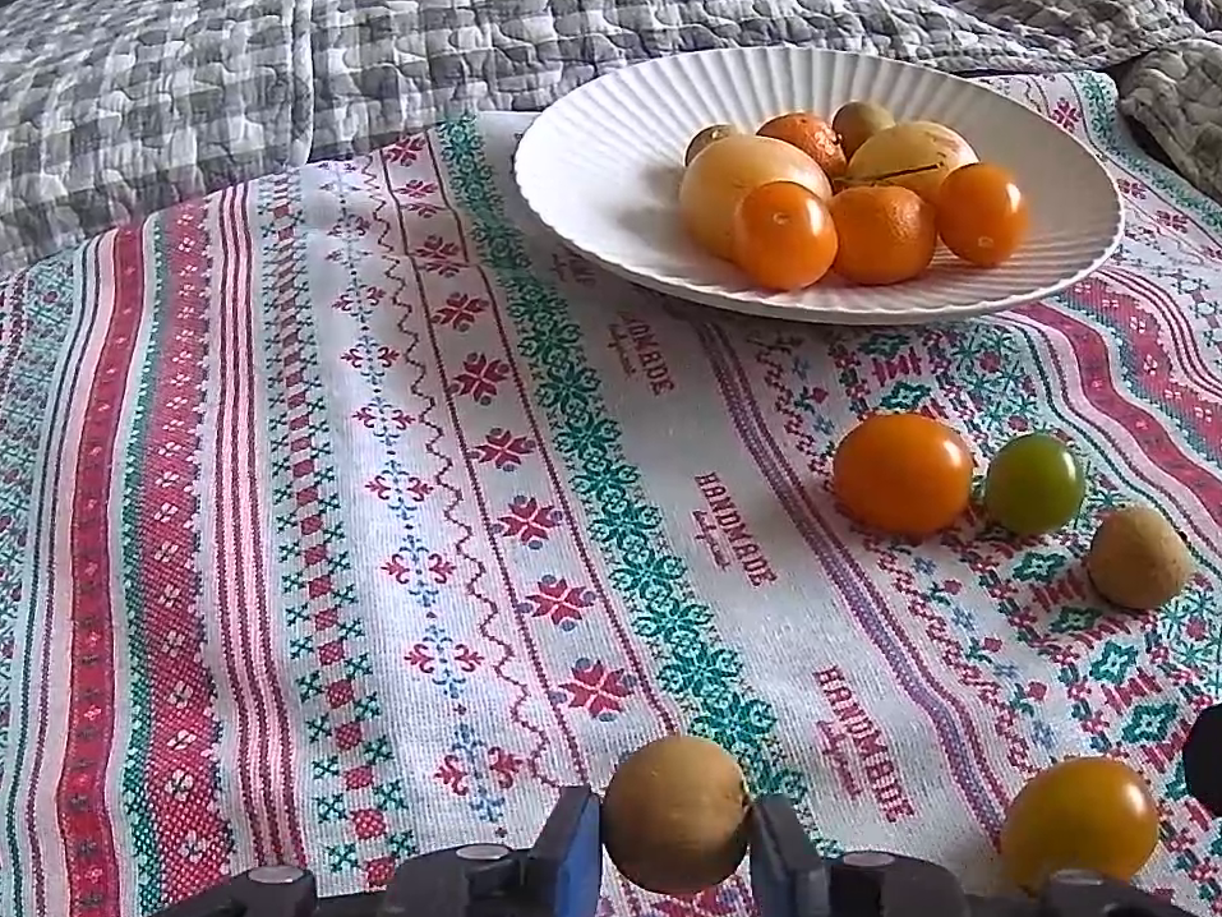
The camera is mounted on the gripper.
Which way, left or right, should the orange tomato at pixel x=782, y=230 be dragged across the image to reach the patterned cloth at pixel x=300, y=519?
=> Left.
So to get the tan round fruit at pixel x=676, y=829 to the patterned cloth at pixel x=300, y=519, are we moving it closer to the camera or farther from the camera?
=> Farther.
Pretend the robot grabs the tan round fruit at pixel x=676, y=829 and brings it to the yellow-orange tomato at pixel x=903, y=473. Does the gripper carry it left or right in the frame?
=> Right.
Seen from the wrist camera, is moving the patterned cloth at pixel x=300, y=519 toward the green tomato at pixel x=1037, y=478 a move to the right or to the left?
=> Right.
What is the depth of the tan round fruit at pixel x=676, y=829 relative to the green tomato at pixel x=1037, y=478, as seen from the camera: farther or closer?
=> Closer.
Can you confirm whether the yellow-orange tomato at pixel x=903, y=473 is wider than 1.6 cm? Return a boolean.
=> True
